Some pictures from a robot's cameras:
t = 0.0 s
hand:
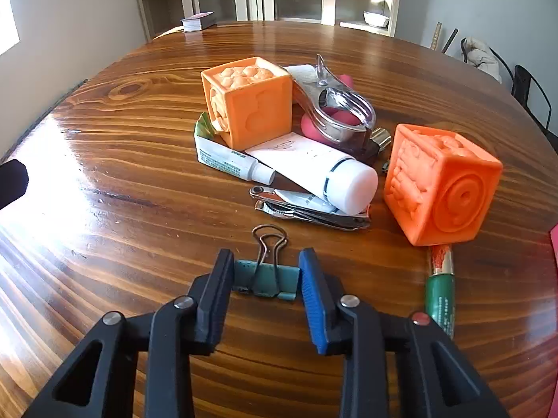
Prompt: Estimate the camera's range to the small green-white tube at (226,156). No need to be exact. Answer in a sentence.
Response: The distance between the lens and the small green-white tube at (226,156) is 162 millimetres.

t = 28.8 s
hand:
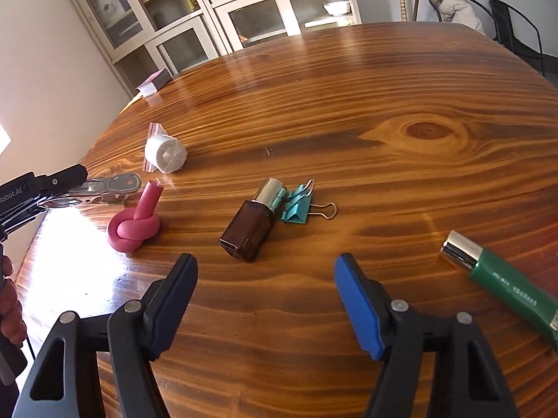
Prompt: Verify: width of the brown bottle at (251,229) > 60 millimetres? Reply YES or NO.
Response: NO

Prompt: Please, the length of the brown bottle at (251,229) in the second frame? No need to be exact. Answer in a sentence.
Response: In the real world, the longest dimension of the brown bottle at (251,229) in the second frame is about 62 millimetres.

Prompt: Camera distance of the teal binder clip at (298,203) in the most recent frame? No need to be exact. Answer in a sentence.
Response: The depth at the teal binder clip at (298,203) in the most recent frame is 161 millimetres.

